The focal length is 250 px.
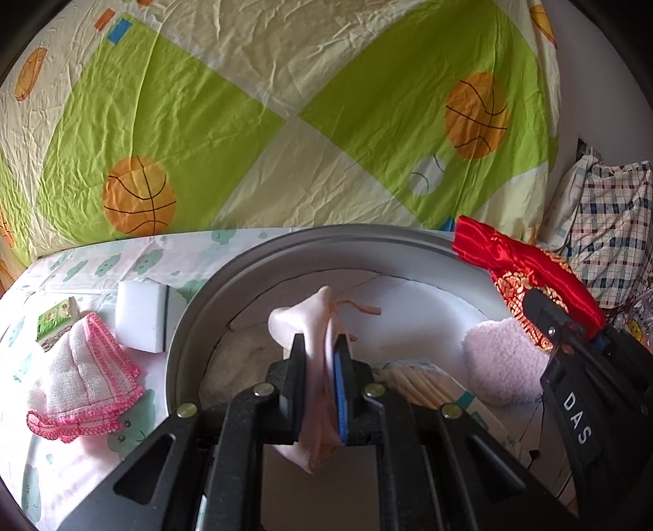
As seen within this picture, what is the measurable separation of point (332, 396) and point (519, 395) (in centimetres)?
14.3

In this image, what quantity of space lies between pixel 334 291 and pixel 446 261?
121 mm

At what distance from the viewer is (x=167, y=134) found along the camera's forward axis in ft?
0.823

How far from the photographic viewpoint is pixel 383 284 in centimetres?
26.0

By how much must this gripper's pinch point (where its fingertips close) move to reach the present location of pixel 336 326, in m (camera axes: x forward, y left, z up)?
(-0.012, -0.008, 0.012)

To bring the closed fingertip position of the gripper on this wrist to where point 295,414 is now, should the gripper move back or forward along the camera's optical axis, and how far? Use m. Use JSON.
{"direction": "back", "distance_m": 0.058}

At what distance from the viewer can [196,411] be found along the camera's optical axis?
65 mm

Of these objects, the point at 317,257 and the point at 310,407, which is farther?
the point at 317,257

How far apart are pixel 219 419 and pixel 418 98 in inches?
16.22

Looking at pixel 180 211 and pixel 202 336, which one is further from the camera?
pixel 180 211

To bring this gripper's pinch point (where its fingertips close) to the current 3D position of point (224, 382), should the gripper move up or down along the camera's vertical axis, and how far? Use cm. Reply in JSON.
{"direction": "down", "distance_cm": 2.9}

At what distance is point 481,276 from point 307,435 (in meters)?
0.219

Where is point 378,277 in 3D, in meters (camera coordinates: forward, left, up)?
(0.268, -0.065, 0.002)

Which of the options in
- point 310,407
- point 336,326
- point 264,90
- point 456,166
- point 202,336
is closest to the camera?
point 310,407

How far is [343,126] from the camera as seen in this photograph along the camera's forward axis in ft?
0.978

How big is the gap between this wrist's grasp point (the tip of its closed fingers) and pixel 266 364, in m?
0.046

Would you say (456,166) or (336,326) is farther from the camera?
(456,166)

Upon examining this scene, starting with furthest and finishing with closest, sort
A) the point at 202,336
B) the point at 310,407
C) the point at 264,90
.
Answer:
the point at 264,90 → the point at 202,336 → the point at 310,407

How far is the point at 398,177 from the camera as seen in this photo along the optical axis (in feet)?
1.139

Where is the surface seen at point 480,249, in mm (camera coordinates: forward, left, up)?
(134, -103, 19)

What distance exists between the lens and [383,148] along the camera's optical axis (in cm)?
32.5

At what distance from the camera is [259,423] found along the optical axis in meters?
0.065

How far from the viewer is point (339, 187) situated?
359 millimetres

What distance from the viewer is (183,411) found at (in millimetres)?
64

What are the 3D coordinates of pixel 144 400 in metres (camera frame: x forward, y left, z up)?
(0.141, 0.135, -0.094)

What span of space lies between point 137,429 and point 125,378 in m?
0.046

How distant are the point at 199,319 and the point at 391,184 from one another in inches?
12.94
